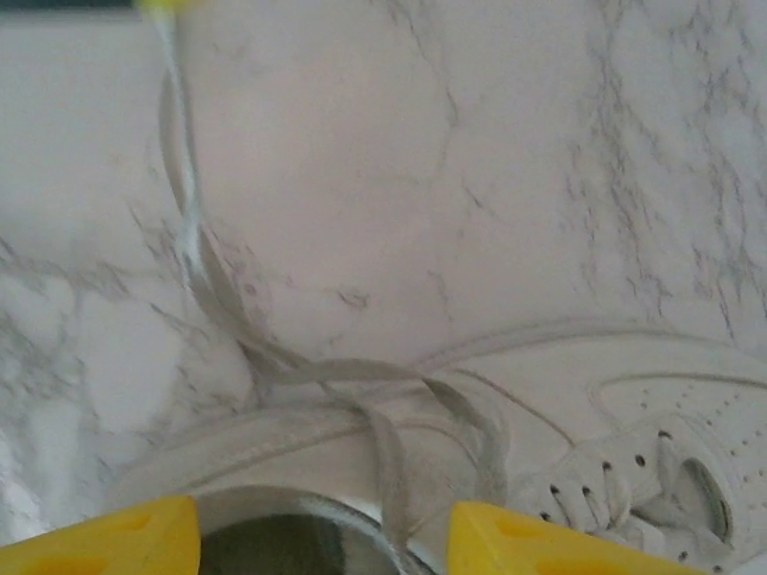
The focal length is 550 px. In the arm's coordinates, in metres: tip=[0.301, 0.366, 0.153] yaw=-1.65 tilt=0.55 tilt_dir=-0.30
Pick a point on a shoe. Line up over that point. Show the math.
Shoe: pixel (623, 436)
Where the gripper would land: (298, 470)
Error right in the picture ~ 0.110 m
Error up in the picture ~ 0.005 m
Picture right, in the arm's axes = (cos(yaw), sin(yaw)) = (cos(-1.65), sin(-1.65)) = (-0.079, -0.997)
Picture up, in the arm's axes = (-sin(yaw), cos(yaw)) = (0.997, -0.079)
Move = error right * picture right + error up * picture up = 0.110 * (-0.079, -0.997) + 0.005 * (0.997, -0.079) = (-0.004, -0.110) m
Target = tip + move = (0.301, 0.366) + (-0.004, -0.110) = (0.297, 0.256) m
Length of the move = sqrt((-0.004)**2 + (-0.110)**2) = 0.110 m
Lined up before the move (within 0.02 m)? 0.110 >= 0.02, so no
